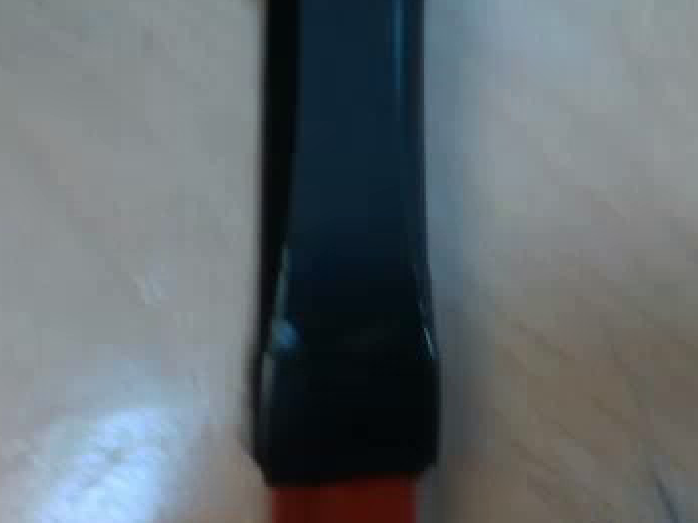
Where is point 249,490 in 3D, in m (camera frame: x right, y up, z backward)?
(-0.015, -0.035, -0.181)

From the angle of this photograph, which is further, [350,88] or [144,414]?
[144,414]

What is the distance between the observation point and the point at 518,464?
0.188 metres

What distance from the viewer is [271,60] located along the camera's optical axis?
0.160 metres

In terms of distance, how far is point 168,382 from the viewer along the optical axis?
0.182m

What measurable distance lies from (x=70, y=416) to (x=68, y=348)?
1.0 centimetres

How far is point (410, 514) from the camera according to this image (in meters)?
0.166

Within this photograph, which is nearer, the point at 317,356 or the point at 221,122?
the point at 317,356

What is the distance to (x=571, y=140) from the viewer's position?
195 mm

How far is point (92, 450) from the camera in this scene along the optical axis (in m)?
0.179

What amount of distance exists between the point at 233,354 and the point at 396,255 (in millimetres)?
37

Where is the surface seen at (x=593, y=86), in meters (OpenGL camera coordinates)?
(0.039, 0.027, -0.197)

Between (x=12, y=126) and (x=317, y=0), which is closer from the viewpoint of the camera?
(x=317, y=0)

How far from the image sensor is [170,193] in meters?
0.186

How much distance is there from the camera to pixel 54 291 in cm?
18.2

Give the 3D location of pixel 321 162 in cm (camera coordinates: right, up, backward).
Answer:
(-0.4, 1.3, -15.9)

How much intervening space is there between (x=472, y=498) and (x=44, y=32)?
0.315ft

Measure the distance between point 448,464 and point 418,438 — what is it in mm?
27

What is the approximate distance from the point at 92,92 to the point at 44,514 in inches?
2.51

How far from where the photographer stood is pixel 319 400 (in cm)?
15.9
